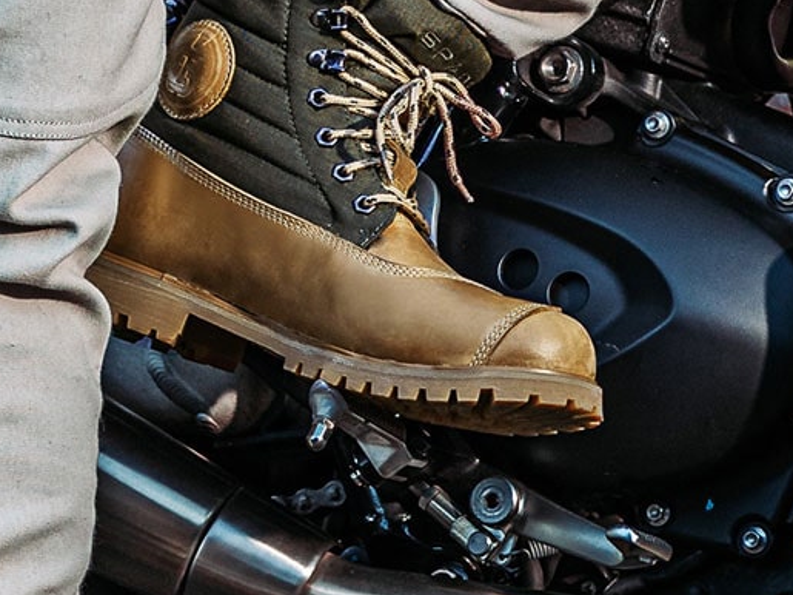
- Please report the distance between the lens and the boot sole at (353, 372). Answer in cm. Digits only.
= 200
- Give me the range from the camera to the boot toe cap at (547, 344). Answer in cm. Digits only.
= 196
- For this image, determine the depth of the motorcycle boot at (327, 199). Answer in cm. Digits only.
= 201
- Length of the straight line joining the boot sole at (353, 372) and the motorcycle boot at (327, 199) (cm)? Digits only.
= 9
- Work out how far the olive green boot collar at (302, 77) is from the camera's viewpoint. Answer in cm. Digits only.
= 201
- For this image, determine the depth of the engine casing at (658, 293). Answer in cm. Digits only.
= 207
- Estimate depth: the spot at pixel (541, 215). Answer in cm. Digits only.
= 210
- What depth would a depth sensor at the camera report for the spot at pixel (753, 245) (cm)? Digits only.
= 206
